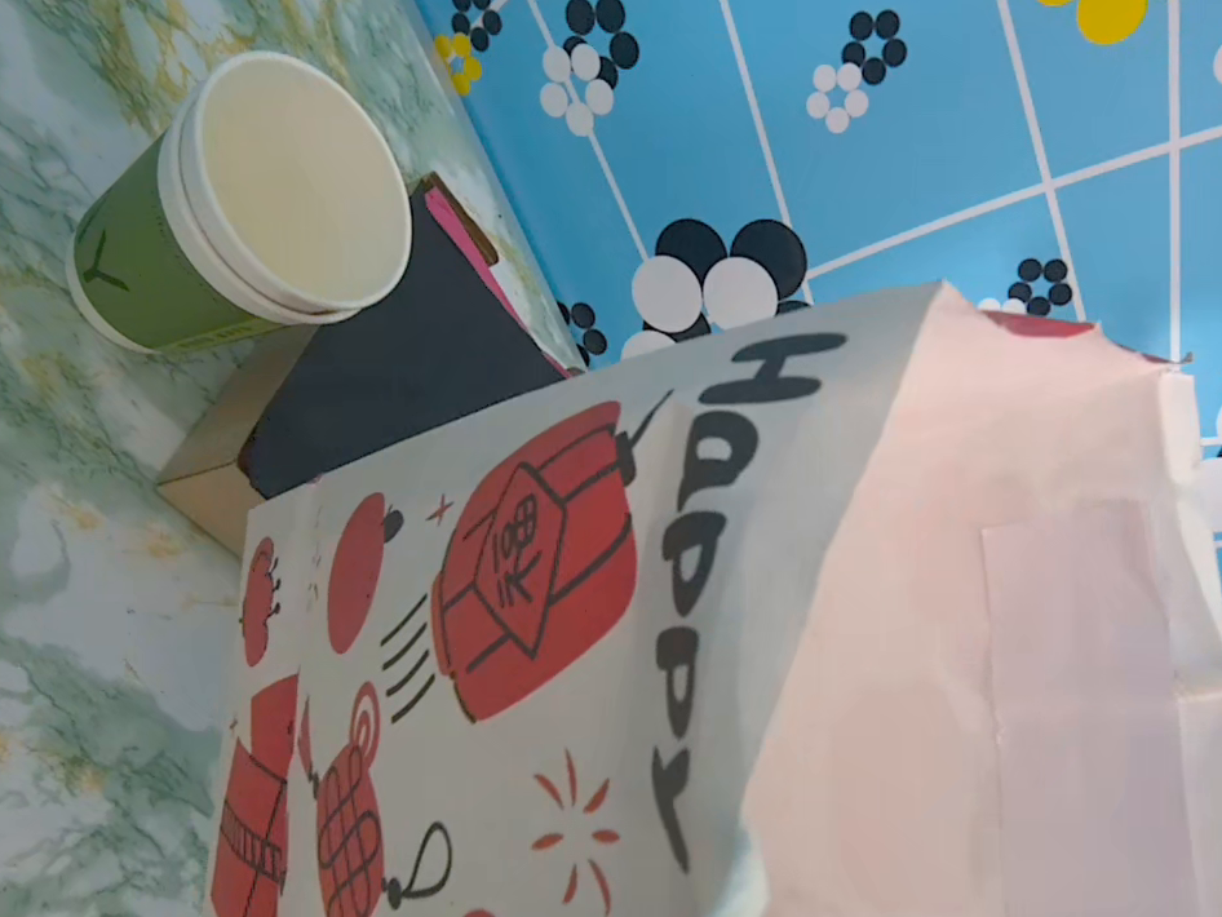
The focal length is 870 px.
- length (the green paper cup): 129mm
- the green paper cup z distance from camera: 320mm
